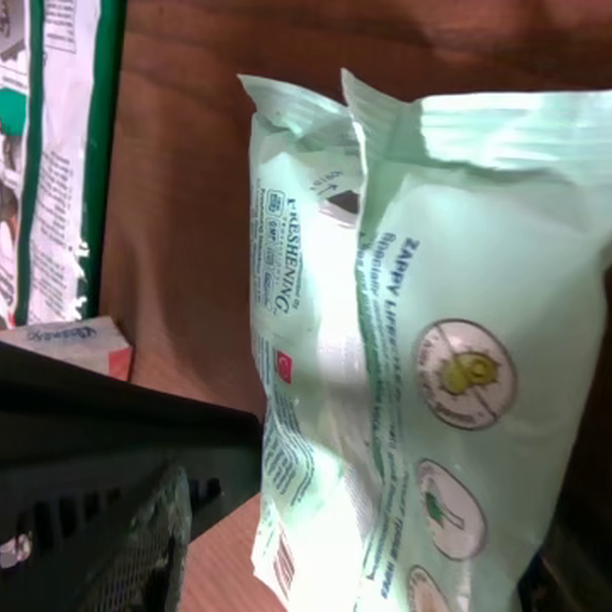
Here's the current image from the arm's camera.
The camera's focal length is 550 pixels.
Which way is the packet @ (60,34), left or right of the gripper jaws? left
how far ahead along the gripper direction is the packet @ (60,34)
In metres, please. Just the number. 0.176
